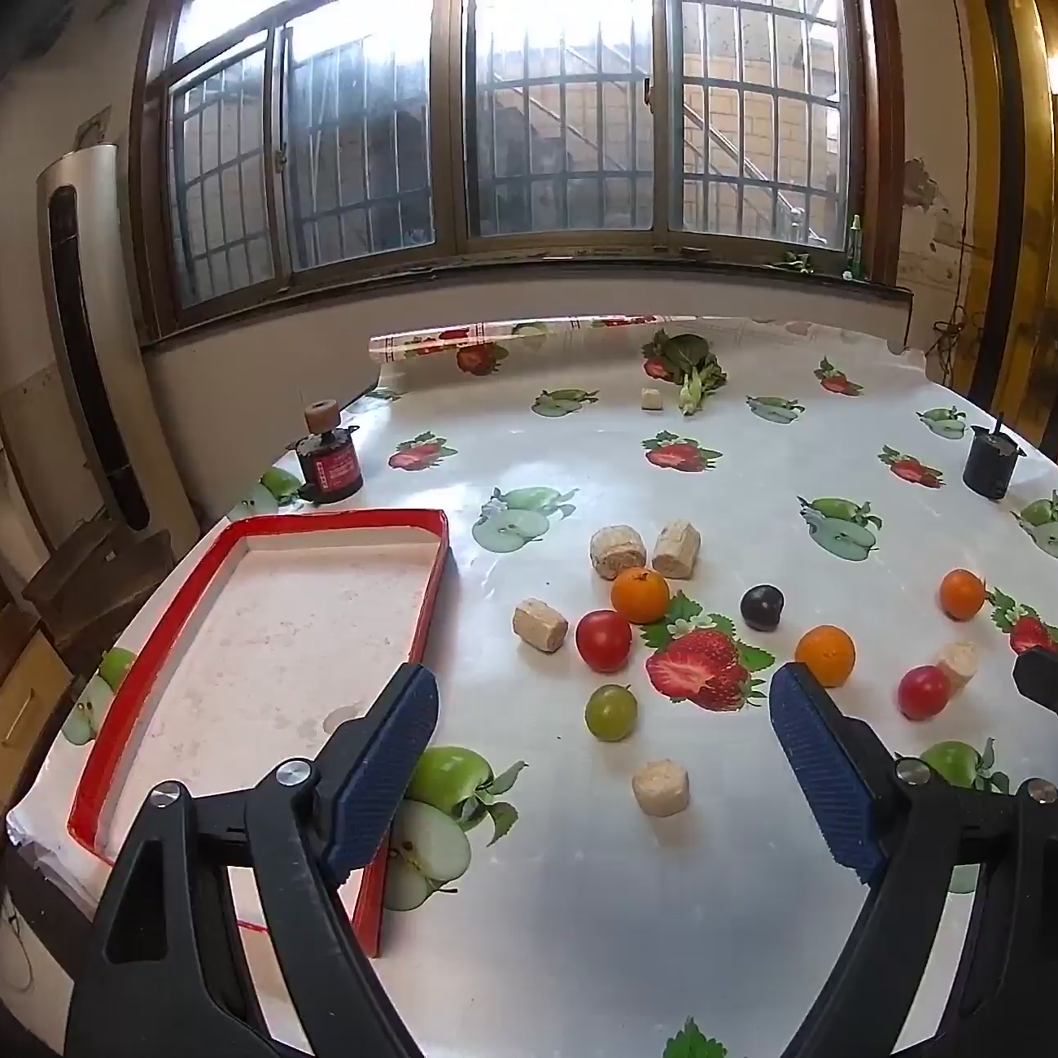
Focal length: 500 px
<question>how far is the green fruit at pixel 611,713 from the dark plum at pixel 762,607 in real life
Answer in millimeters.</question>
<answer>116 mm.</answer>
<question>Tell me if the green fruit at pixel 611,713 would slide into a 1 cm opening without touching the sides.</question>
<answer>No.</answer>
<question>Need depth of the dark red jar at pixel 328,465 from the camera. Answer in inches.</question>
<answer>16.1 in.</answer>
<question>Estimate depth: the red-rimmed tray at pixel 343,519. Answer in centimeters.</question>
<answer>35.5 cm.</answer>
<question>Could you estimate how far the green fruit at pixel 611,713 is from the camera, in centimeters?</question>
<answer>22.8 cm.</answer>
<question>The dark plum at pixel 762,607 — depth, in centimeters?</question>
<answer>28.7 cm.</answer>
